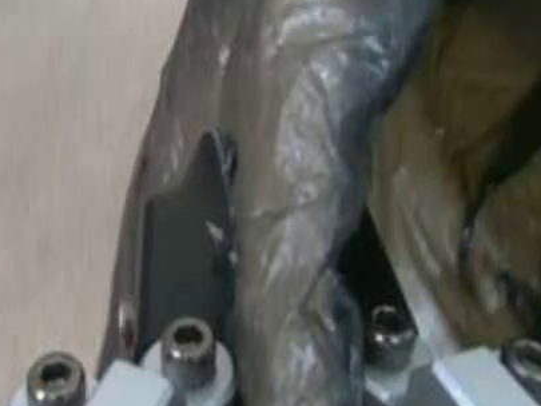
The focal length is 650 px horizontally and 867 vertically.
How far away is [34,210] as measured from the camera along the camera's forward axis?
429 mm

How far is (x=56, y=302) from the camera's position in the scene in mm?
409

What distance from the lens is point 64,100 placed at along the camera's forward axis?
468mm

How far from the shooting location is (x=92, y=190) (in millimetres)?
447

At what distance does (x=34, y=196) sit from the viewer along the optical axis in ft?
1.420

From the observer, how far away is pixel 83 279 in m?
0.420

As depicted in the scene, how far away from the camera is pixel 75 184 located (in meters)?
0.445

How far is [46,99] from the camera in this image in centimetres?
46.4

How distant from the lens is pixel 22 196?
430 mm
